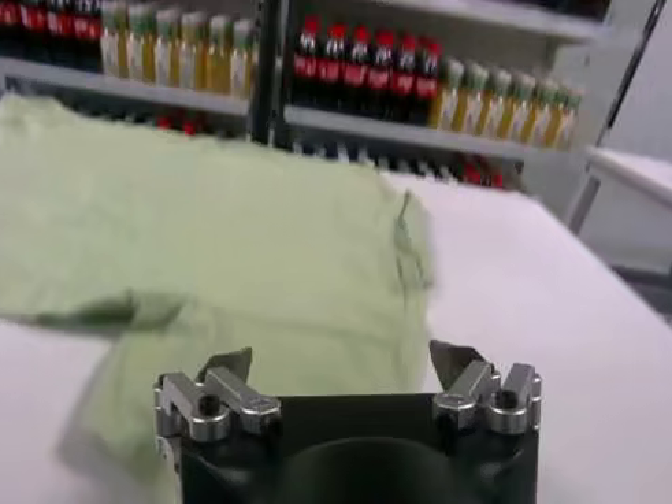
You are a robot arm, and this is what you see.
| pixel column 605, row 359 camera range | 0.39 meters |
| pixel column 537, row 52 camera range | 1.30 meters |
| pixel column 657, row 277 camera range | 2.29 meters |
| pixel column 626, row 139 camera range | 2.04 meters |
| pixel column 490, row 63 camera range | 1.31 meters |
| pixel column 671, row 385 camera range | 0.37 meters |
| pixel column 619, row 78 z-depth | 1.22 meters |
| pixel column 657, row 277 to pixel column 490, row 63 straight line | 1.68 meters |
